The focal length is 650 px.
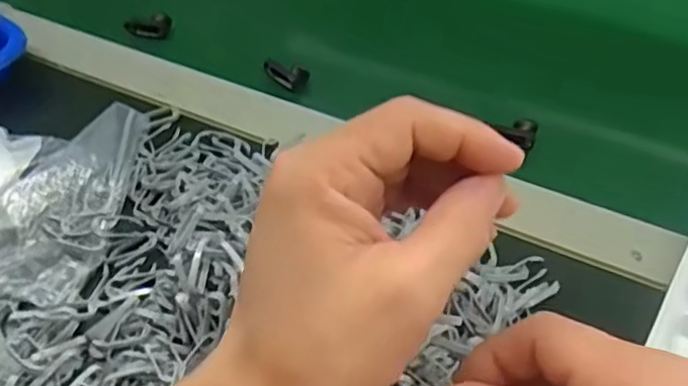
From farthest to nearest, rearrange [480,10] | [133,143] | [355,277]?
1. [480,10]
2. [133,143]
3. [355,277]

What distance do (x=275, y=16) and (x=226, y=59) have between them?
9.8cm

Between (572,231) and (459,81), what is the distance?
31.85 inches

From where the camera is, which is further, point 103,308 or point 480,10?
point 480,10

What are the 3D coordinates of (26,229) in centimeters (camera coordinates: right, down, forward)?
(-18.4, 2.1, 37.6)

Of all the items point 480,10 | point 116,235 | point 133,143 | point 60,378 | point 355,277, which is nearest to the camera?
point 355,277

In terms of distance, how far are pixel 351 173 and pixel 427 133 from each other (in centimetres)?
3.1

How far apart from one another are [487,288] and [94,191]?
0.786ft

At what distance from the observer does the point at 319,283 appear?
0.21 metres

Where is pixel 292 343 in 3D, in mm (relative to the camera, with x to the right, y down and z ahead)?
(-16, 48, 206)

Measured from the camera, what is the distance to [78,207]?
388mm

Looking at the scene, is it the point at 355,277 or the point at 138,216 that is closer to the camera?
the point at 355,277

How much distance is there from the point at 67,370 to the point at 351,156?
0.21 metres

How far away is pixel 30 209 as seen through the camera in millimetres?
377

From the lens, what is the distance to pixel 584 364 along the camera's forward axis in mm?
214

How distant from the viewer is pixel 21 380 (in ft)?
1.07

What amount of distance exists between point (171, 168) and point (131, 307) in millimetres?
106

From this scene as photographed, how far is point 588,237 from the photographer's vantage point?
0.39 m

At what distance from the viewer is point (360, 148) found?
0.22 m

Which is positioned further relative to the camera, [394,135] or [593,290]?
[593,290]

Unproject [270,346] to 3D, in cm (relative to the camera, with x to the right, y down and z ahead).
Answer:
(-2.4, 4.9, 20.9)

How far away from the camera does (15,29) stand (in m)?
0.48

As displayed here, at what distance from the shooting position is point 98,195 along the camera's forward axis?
15.59 inches
